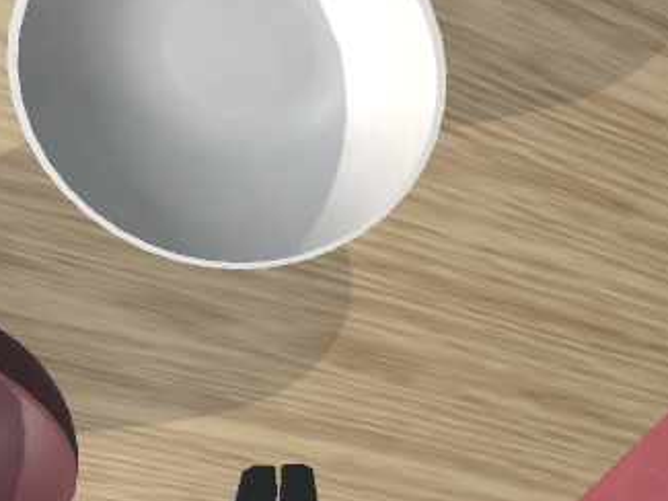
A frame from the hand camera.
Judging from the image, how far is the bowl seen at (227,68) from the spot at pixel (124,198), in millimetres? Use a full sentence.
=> The Euclidean distance from the bowl seen at (227,68) to the spot at pixel (124,198) measures 61 mm.
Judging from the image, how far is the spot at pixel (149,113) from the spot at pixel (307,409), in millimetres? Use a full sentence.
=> The Euclidean distance from the spot at pixel (149,113) to the spot at pixel (307,409) measures 193 mm.
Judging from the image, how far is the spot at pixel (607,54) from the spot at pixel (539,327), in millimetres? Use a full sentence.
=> The Euclidean distance from the spot at pixel (607,54) to the spot at pixel (539,327) measures 145 mm.
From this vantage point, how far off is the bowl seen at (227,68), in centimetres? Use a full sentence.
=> The depth of the bowl seen at (227,68) is 26.8 cm.
